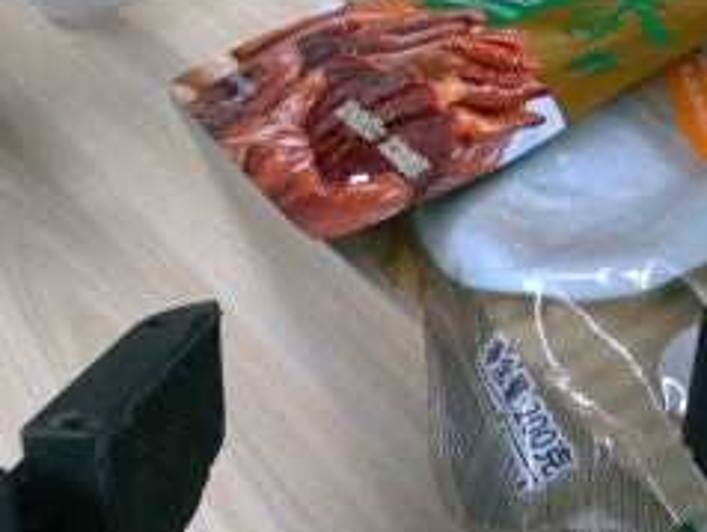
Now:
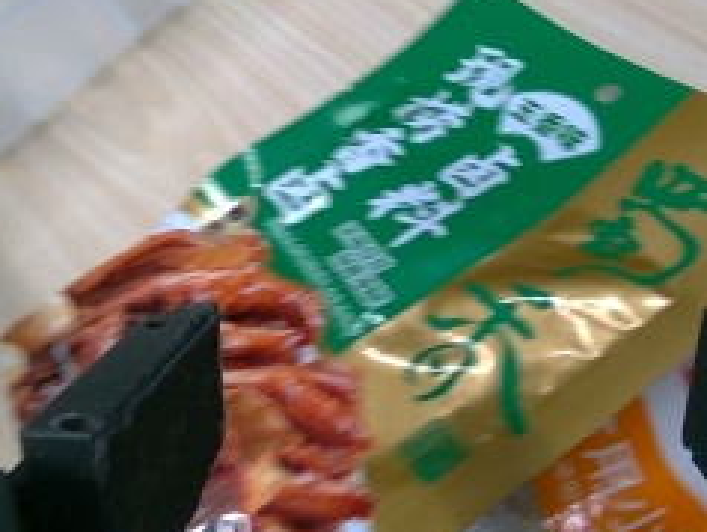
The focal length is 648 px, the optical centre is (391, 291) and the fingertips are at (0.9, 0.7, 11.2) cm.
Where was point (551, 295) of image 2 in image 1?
out of view
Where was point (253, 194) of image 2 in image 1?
out of view
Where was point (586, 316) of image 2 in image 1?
out of view
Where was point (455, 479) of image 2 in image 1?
[616, 69]
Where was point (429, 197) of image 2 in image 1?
out of view
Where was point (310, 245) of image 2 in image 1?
out of view
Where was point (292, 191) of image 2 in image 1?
out of view
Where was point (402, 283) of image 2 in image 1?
out of view
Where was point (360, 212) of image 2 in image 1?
out of view
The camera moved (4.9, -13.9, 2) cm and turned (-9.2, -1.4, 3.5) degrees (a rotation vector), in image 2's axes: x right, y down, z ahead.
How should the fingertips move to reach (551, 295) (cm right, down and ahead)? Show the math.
In image 1: out of view, so can't triangulate
Depth by eye ≈ 17.0 cm
Right of the camera = (x − centre x) × depth / focal length = (551 − 391) × 17.0 / 648 = 4.2 cm
Down from the camera = (y − centre y) × depth / focal length = (295 − 291) × 17.0 / 648 = 0.1 cm
Offset = (right, down, depth) − fingertips = (4.2, 0.1, 17.0) − (0.9, 0.7, 11.2) = (3.3, -0.6, 5.8) cm
Between the fingers? no
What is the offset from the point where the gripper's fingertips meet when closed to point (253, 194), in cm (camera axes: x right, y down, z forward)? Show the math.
In image 1: out of view, so can't triangulate
Depth by eye ≈ 22.2 cm
Right of the camera = (x − centre x) × depth / focal length = (253 − 391) × 22.2 / 648 = -4.7 cm
Down from the camera = (y − centre y) × depth / focal length = (194 − 291) × 22.2 / 648 = -3.3 cm
Offset = (right, down, depth) − fingertips = (-4.7, -3.3, 22.2) − (0.9, 0.7, 11.2) = (-5.6, -4.0, 11.0) cm
Between the fingers? no
